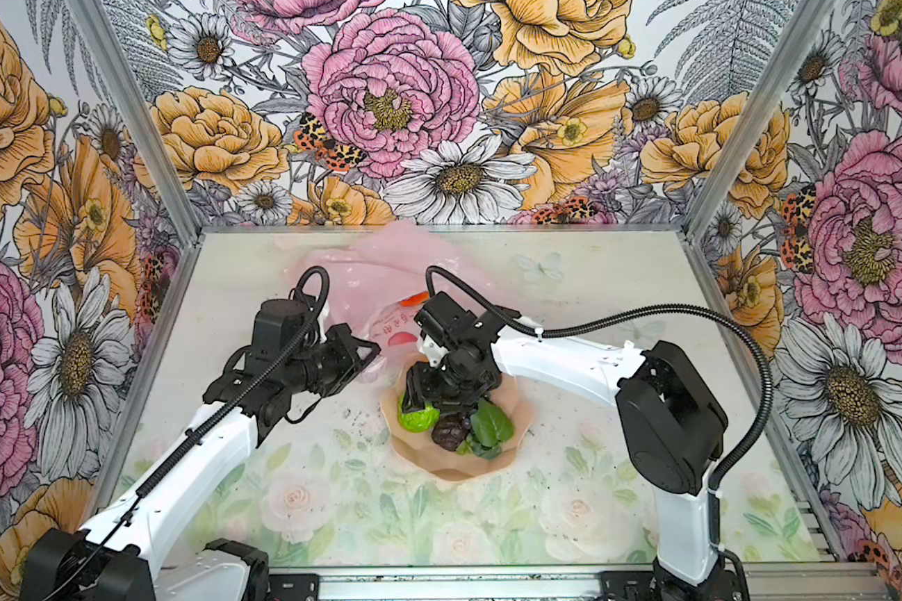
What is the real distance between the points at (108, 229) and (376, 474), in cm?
64.9
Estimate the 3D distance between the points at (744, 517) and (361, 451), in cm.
62.0
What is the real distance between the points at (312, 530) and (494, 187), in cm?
78.9
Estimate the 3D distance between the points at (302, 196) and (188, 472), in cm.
82.0
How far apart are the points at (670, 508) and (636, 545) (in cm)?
27.6
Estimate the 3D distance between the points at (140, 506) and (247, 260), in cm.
76.8
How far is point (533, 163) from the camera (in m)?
1.15
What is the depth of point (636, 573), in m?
0.77
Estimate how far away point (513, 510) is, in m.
0.84
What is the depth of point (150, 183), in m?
1.11
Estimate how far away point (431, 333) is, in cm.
76.7
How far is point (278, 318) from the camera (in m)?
0.63
